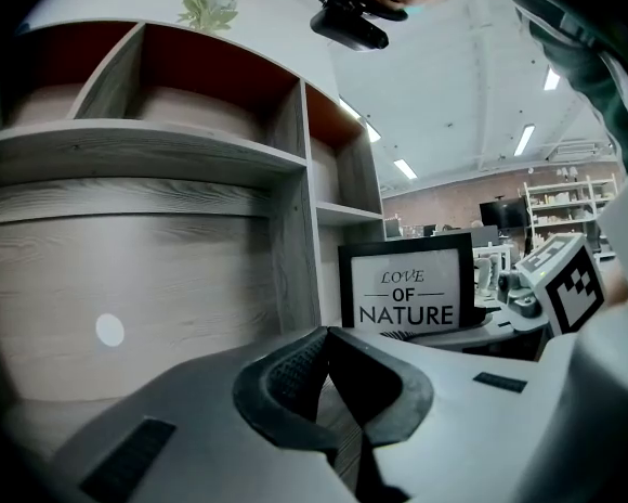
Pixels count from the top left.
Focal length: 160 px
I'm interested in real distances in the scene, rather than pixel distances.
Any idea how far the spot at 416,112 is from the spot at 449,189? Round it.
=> 3.2 m
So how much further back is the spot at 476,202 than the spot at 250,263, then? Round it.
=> 3.0 m
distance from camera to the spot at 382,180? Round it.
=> 4.4 m
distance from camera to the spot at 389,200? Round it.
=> 5.2 m
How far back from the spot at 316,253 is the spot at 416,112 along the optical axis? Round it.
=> 1.6 m
